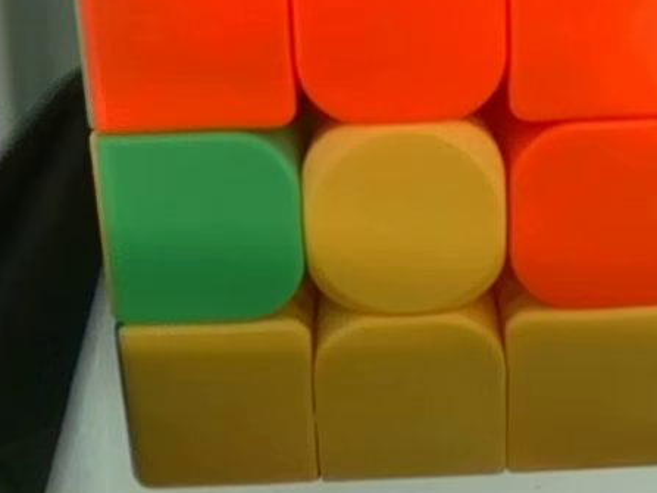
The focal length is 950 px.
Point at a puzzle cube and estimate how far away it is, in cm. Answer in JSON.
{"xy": [403, 215], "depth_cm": 8.7}
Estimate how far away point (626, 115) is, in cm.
8.6
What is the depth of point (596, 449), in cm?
9.5
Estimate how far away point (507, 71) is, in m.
0.086
